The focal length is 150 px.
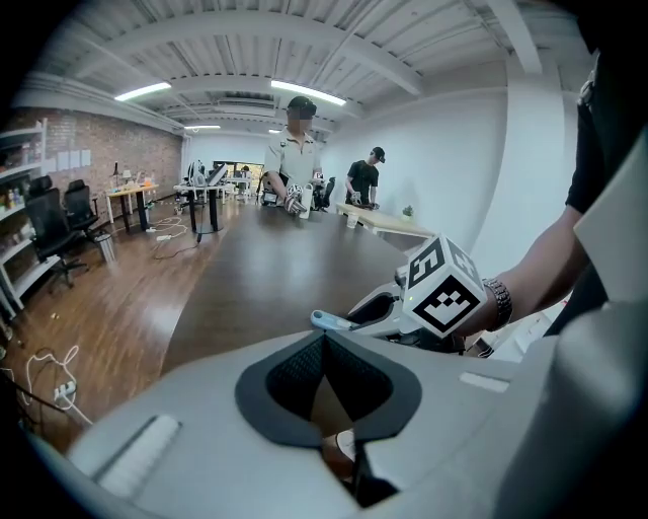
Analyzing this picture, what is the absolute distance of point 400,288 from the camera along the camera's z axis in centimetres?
20.9

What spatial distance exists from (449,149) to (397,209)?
1.147 metres

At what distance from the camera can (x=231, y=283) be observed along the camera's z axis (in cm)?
31.8

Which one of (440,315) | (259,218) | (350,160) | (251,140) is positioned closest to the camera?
(440,315)

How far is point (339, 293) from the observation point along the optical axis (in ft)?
1.218

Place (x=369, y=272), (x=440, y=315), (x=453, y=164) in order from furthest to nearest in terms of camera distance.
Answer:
(x=453, y=164)
(x=369, y=272)
(x=440, y=315)

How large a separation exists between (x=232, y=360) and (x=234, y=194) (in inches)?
235.05

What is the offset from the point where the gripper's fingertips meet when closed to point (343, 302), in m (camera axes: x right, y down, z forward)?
(0.037, 0.050, 0.235)

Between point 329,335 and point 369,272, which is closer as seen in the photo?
point 329,335

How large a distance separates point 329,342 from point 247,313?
9.07 inches

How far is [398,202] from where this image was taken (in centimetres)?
223.9

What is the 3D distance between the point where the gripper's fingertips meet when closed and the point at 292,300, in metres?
0.226

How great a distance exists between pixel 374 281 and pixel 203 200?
4.718 metres

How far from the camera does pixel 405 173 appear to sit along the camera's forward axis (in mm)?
2045

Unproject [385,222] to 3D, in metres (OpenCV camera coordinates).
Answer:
(0.611, -0.356, 1.455)

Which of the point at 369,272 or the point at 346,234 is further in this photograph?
the point at 346,234

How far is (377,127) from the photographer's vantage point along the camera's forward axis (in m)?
2.474

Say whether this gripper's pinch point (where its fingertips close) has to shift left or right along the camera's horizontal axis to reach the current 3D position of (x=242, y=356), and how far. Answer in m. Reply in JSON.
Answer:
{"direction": "left", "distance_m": 0.051}

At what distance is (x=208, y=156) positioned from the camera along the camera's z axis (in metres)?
4.143

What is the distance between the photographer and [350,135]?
336.0 centimetres

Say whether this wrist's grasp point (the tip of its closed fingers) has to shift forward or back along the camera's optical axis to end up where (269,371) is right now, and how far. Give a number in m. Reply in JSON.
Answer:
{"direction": "back", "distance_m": 0.052}

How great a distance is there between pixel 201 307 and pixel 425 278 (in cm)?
35.9

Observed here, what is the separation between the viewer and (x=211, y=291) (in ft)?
0.916

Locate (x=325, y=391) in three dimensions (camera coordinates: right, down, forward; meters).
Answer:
(0.002, 0.188, 0.174)

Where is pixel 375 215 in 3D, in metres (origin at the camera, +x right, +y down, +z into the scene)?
(0.591, -0.496, 1.698)

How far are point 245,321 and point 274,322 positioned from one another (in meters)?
0.053

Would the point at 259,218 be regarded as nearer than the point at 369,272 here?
No
